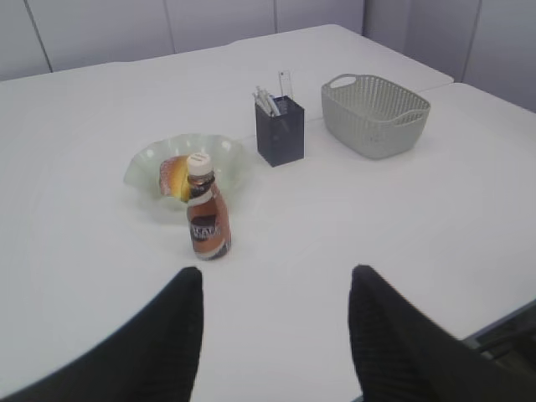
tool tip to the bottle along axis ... 15.7 inches
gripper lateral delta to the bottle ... Left 3.4 inches
